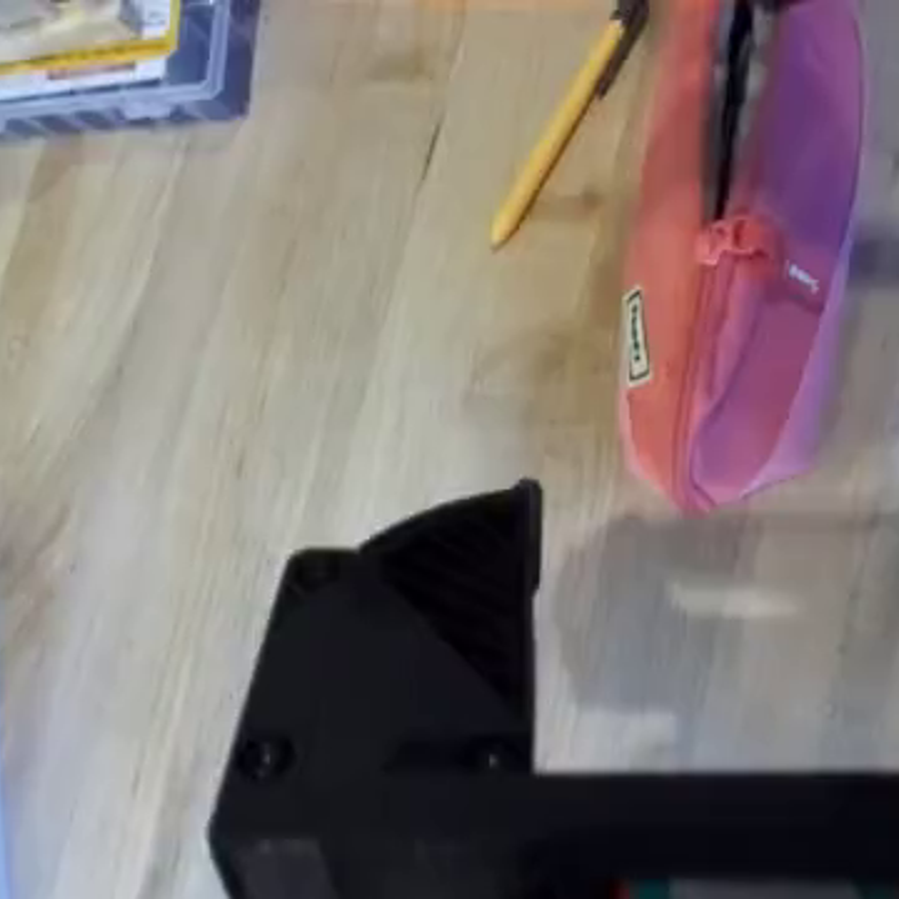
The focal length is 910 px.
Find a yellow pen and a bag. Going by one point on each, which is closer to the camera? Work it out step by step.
Yellow pen: pixel (608, 53), depth ≈ 41.5 cm
Bag: pixel (740, 250), depth ≈ 29.7 cm
Compare the depths: 29.7 < 41.5
Closer to the camera: bag
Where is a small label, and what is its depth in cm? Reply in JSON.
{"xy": [635, 338], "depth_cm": 35.4}
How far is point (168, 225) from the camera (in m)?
0.47
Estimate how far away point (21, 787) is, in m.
0.44
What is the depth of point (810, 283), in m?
0.32
